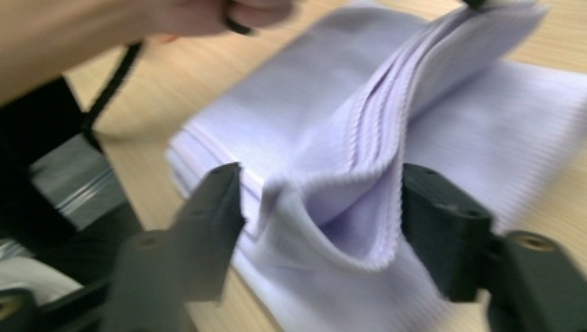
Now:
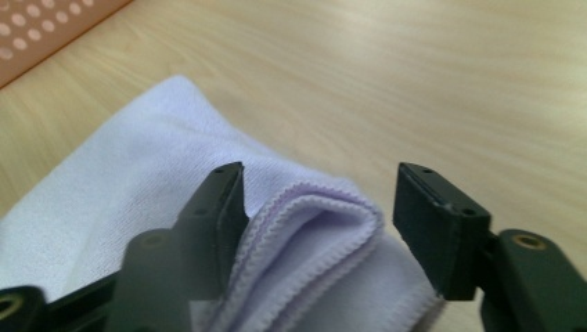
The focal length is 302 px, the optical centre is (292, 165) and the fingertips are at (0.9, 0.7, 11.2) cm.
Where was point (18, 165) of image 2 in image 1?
[213, 79]
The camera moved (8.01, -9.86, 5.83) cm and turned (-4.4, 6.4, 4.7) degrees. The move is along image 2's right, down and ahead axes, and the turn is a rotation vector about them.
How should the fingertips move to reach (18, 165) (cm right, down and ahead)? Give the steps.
Match in image 1: (213, 79)
Lens distortion: small
Without the rotation = (213, 79) rotated by (4.4, -6.4, -4.7) degrees = (165, 58)
Shift in x = 165 − 18 = 147 px
Pixels from centre = 165 − 292 = -127 px
Depth = (focal length × move right − pixels from centre × move ahead) ÷ shift = (302 × 8.01 − (-127) × 5.83) ÷ 147 = (2419.02 − (-740.41)) ÷ 147 = 3159.43 ÷ 147 = 21.5 cm
Right of the camera ≈ -19.7 cm
Down from the camera ≈ 0.0 cm
From the fingertips = (right, down, depth) − fingertips = (-19.7, 0.0, 21.5) − (0.9, 0.7, 11.2) = (-20.6, -0.7, 10.3) cm
Is that point where the fingertips would close? no
